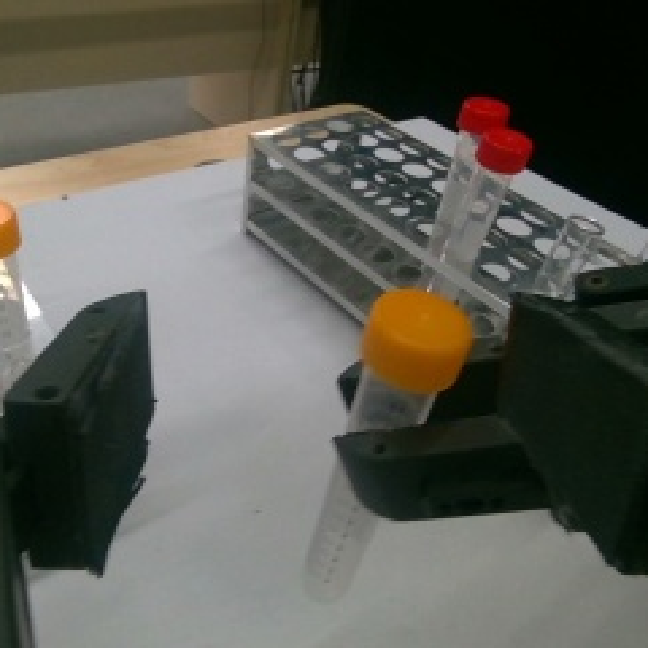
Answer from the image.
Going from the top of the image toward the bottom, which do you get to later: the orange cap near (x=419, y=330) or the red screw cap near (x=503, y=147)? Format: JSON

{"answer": "the orange cap"}

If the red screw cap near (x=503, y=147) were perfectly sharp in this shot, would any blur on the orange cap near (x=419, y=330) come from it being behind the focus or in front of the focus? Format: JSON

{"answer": "in front of the focus"}

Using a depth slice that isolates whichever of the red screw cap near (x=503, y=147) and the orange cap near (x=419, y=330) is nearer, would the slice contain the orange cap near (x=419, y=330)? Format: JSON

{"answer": "yes"}

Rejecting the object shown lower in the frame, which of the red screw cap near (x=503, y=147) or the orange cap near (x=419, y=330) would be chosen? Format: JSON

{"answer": "the red screw cap"}

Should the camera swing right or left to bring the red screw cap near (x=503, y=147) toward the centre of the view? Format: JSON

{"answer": "right"}

